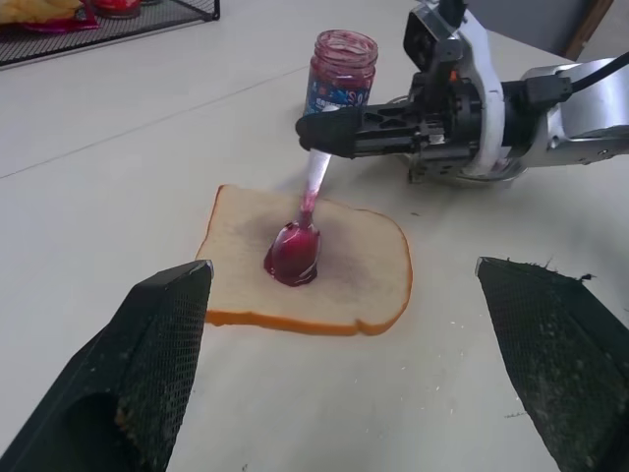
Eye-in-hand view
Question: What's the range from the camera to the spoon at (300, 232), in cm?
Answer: 21.7 cm.

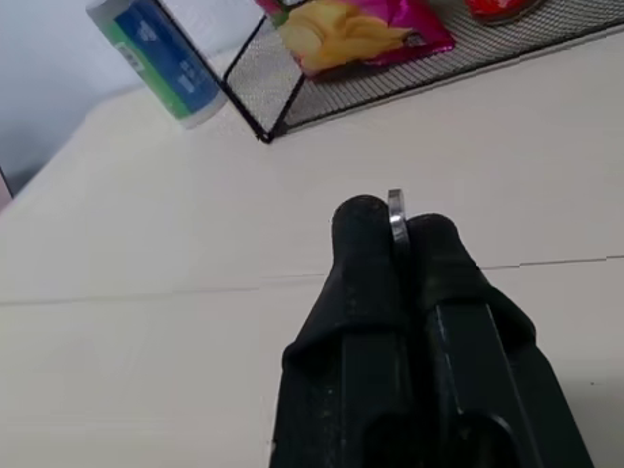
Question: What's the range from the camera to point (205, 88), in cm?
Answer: 54.5 cm.

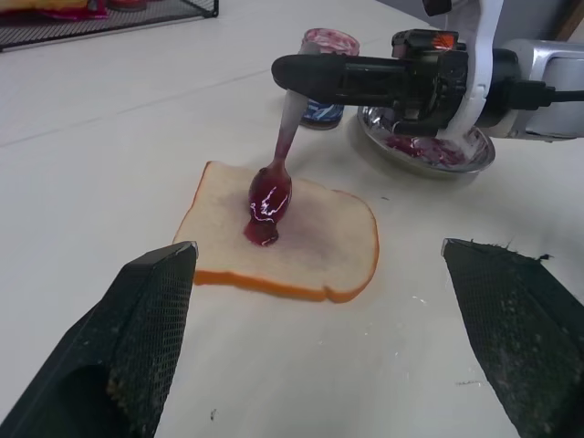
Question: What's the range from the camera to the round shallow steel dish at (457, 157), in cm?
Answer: 35.6 cm.

